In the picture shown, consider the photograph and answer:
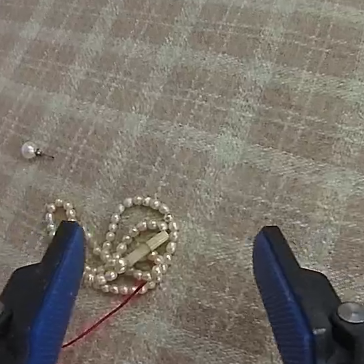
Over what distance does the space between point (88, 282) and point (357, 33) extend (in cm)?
16.3

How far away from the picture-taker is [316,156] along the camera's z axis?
160mm

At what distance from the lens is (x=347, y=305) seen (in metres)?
0.083

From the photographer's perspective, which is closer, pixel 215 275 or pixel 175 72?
pixel 215 275

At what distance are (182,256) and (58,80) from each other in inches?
4.55

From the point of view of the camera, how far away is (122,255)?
0.550 ft

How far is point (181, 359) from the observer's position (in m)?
0.148

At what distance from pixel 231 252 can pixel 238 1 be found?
0.124 m

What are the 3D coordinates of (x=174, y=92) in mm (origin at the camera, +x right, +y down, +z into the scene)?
(-3, -41, 186)

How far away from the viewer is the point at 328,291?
9.1cm

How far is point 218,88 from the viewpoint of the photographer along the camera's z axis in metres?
0.181

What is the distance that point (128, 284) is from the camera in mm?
161

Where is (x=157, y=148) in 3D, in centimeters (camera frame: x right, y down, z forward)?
(-1.1, -1.5, 17.8)

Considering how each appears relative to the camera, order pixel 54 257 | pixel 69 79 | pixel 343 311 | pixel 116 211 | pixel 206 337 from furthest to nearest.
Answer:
pixel 69 79, pixel 116 211, pixel 206 337, pixel 54 257, pixel 343 311

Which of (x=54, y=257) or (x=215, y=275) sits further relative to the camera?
(x=215, y=275)

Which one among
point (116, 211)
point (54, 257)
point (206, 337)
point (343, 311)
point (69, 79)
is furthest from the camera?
point (69, 79)

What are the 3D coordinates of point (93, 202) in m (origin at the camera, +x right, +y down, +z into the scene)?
(-0.039, 0.009, 0.178)

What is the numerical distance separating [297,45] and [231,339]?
0.131 m

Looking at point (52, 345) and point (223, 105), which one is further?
point (223, 105)

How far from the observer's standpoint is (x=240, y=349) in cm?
14.4

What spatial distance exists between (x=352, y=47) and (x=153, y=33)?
0.328 ft

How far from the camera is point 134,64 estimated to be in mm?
197
